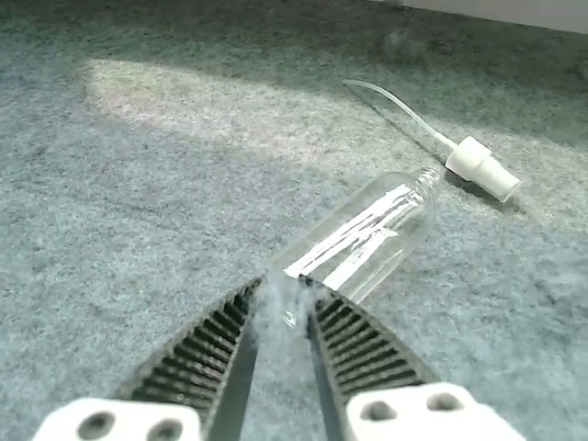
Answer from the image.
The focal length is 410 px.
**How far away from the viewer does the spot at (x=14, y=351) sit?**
187 millimeters

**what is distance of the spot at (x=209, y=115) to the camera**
289 millimeters

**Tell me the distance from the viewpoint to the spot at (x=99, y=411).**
74 millimeters

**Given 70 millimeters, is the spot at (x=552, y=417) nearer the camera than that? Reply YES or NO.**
NO

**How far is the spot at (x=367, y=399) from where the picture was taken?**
79 millimeters

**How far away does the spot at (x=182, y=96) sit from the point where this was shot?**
301 millimeters

